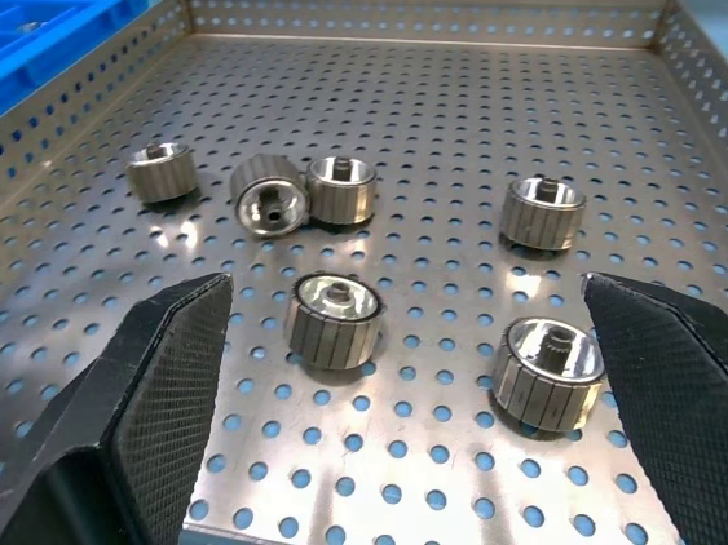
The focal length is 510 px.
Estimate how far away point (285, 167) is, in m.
0.245
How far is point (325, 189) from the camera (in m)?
0.242
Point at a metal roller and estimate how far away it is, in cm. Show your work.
Pixel: (548, 367)
Edges: (528, 424), (565, 323)
Span in the image = sqrt((565 - 528)**2 + (424 - 323)**2) = 108 px
Real span ~ 3.7 cm
Depth = focal length * real span / span in the image = 510 * 3.7 / 108 = 17.5 cm
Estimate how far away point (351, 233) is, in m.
0.255
